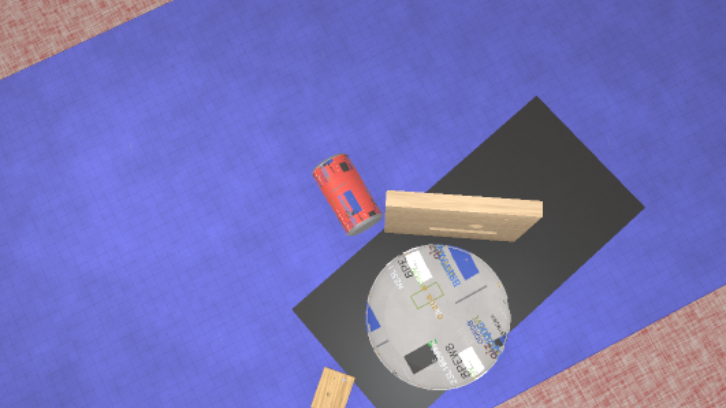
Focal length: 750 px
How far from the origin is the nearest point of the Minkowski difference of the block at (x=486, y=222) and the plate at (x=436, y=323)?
approx. 0.6 inches
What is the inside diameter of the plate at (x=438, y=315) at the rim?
approx. 8.9 inches
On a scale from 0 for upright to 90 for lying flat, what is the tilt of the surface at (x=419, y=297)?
approx. 90°
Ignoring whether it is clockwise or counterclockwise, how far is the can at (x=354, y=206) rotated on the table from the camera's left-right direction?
approx. 60°
